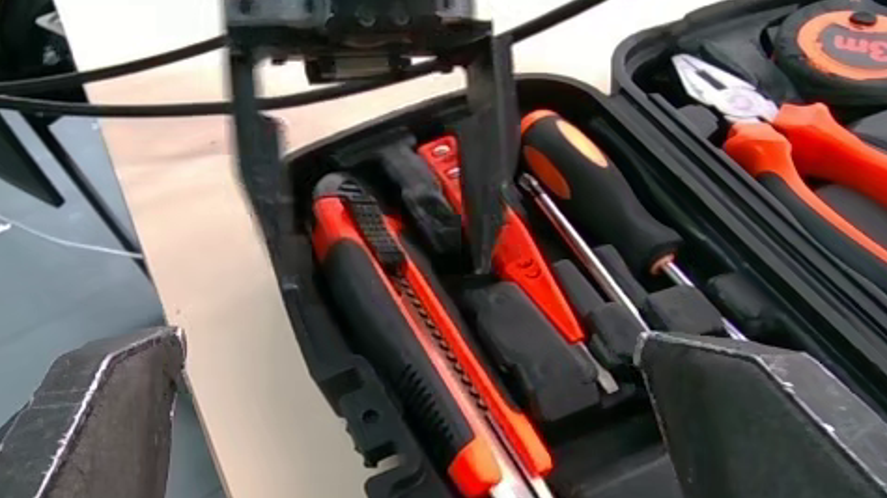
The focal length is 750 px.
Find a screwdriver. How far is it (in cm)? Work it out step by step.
Location: (564, 157)
Edge pixels: (586, 228), (630, 184)
Size in pixels = sqrt((630 - 586)^2 + (228 - 184)^2) = 62 px
Real size: about 2.1 cm
Distance from the camera = focal length * real size / size in pixels = 750 * 2.1 / 62 = 25.4 cm
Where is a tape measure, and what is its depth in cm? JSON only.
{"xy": [846, 49], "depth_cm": 28.2}
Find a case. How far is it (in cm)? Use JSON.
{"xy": [792, 297], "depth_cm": 21.9}
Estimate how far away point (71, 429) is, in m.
0.07
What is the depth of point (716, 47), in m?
0.30
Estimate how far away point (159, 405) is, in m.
0.09
